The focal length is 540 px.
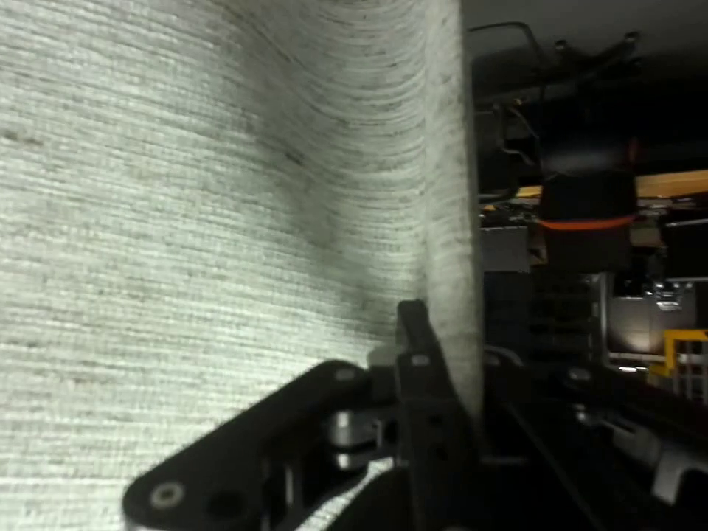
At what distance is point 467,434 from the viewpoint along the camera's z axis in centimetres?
9.6

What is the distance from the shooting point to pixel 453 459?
0.290 ft

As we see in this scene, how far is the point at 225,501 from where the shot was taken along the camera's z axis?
8.6cm

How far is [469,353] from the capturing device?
0.131 meters

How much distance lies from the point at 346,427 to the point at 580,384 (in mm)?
51

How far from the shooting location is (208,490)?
8.6 cm

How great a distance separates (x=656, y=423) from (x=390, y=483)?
55 millimetres

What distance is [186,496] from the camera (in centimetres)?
8.4

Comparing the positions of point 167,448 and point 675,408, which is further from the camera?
point 167,448

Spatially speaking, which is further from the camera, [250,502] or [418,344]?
[418,344]

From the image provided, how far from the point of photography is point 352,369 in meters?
0.123

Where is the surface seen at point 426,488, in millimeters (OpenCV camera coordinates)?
(11, 33, 80)

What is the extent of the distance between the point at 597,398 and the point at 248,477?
7.3cm

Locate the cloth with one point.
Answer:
[67,243]

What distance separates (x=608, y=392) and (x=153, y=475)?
0.092 m

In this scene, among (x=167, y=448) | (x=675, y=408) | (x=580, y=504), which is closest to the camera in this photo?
(x=580, y=504)

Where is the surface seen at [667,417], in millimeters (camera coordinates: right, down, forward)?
(60, 29, 108)

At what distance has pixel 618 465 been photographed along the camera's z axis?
0.290 feet
